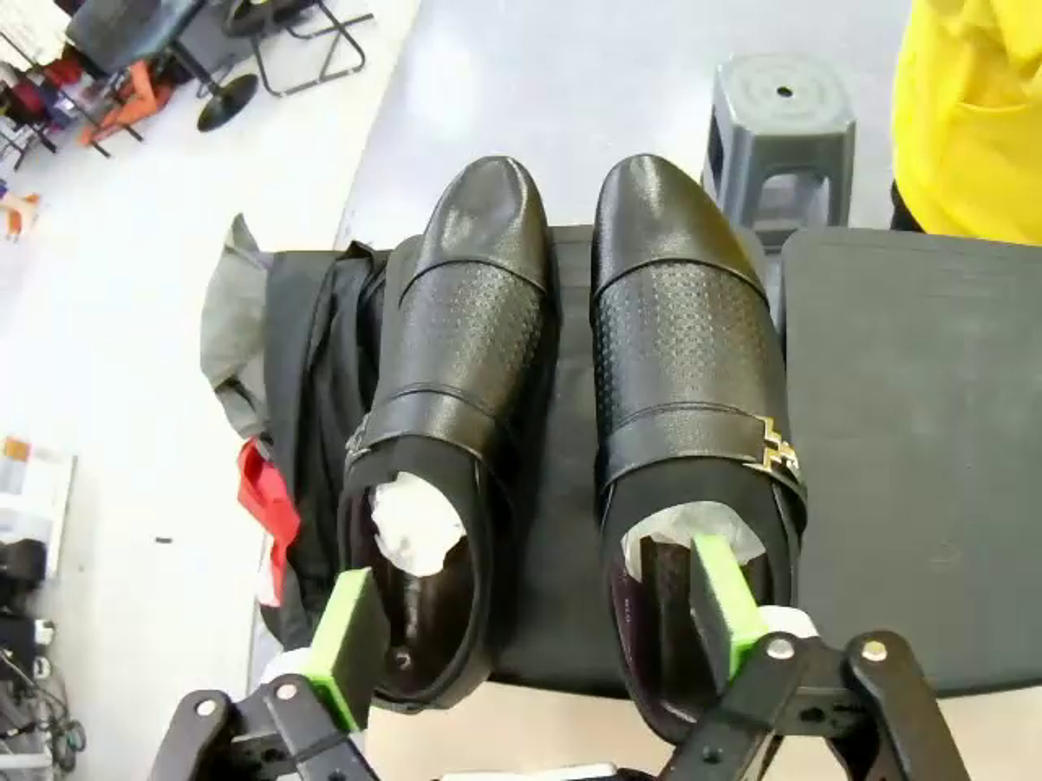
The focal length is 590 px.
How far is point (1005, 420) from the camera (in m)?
0.24
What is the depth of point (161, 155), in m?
2.35
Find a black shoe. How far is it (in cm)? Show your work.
Position in the image: (468, 300)
Edge pixels: (369, 417), (524, 446)
Apparent span = √((524 − 369)² + (446 − 417)²) = 158 px
Actual span ≈ 6.9 cm
Distance = focal length × actual span ÷ apparent span = 590 × 6.9 ÷ 158 = 25.8 cm
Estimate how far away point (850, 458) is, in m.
0.26
